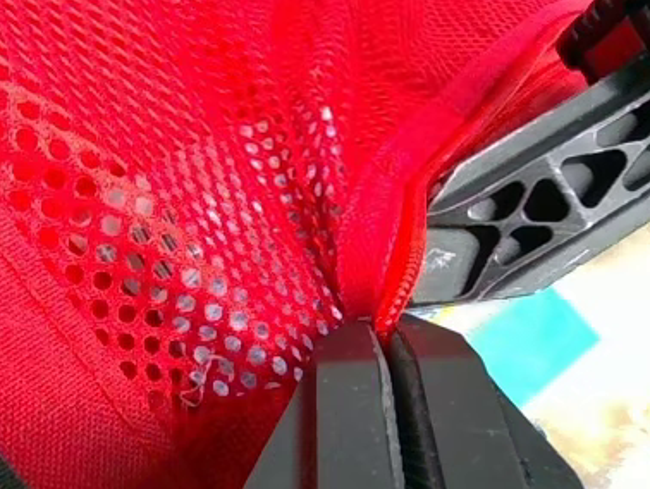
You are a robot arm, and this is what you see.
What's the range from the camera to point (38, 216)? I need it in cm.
10.2 cm
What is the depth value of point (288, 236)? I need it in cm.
12.4 cm
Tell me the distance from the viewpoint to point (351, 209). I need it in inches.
4.6 in
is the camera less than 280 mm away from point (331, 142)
Yes
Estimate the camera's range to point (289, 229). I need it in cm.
12.5 cm
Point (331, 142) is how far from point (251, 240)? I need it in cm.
3.4 cm
